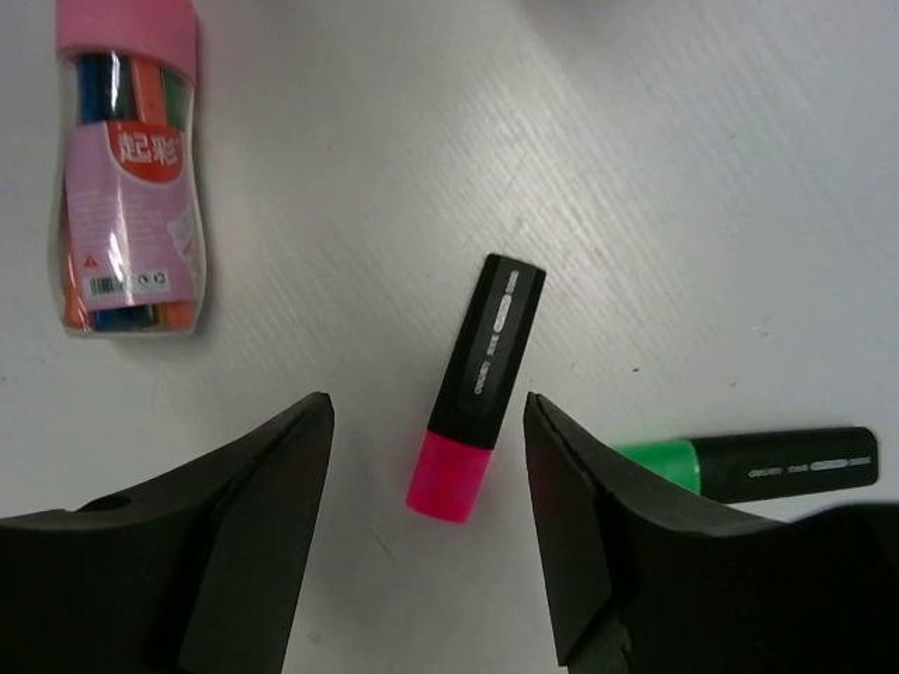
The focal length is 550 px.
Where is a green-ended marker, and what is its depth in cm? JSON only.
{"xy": [756, 466], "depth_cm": 21.0}
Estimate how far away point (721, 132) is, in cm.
21.2
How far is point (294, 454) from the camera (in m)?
0.11
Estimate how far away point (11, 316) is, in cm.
22.6
